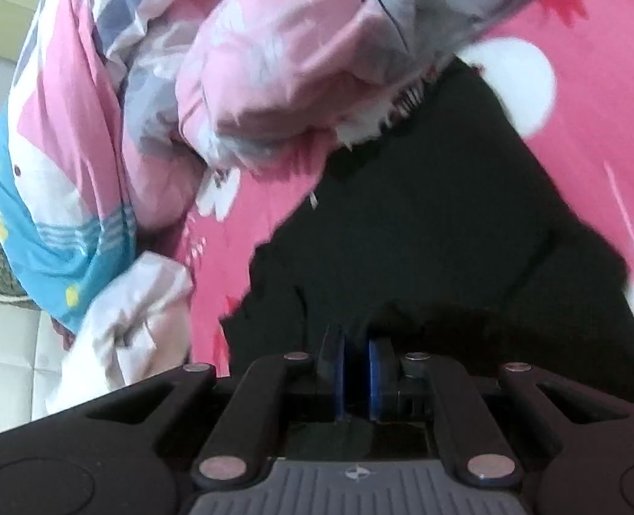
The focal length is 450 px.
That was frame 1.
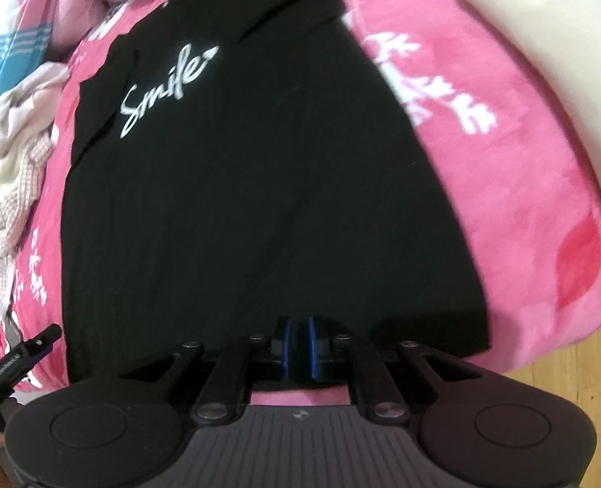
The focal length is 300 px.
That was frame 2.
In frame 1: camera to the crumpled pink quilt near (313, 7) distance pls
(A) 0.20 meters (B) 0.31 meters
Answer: B
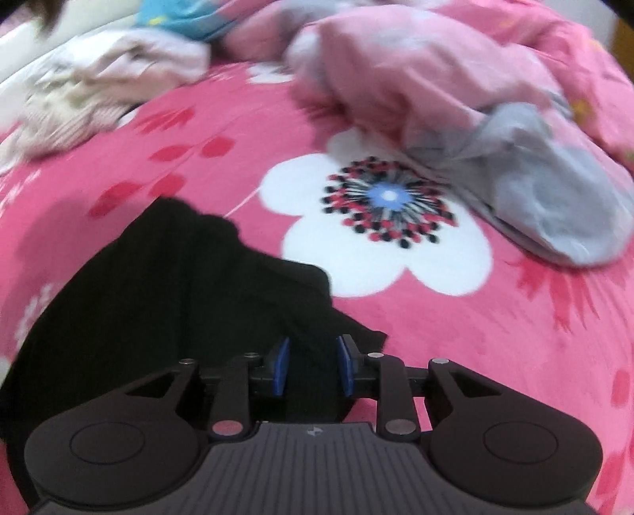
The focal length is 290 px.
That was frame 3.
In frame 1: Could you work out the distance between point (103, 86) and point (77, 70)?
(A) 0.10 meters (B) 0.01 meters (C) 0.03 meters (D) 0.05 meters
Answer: D
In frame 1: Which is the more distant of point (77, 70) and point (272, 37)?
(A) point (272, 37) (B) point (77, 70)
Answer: B
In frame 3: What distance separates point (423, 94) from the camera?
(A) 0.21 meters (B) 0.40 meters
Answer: A
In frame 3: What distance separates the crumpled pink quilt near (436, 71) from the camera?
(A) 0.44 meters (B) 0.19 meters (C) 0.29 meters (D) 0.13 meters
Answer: B
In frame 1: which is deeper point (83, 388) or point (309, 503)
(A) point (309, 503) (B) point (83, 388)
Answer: B
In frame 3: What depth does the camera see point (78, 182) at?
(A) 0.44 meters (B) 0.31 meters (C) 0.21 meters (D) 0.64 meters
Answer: B
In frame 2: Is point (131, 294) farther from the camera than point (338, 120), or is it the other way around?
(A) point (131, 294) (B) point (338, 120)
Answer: A
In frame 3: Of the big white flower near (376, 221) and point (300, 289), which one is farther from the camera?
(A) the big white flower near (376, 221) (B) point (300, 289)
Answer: A
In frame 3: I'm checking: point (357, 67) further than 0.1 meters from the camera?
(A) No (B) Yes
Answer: B
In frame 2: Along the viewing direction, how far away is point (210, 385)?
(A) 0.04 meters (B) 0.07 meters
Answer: B
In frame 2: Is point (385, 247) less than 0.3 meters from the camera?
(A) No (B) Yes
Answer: B
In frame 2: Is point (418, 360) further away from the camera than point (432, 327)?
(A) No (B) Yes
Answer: A
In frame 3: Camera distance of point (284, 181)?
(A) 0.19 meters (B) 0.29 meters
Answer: B
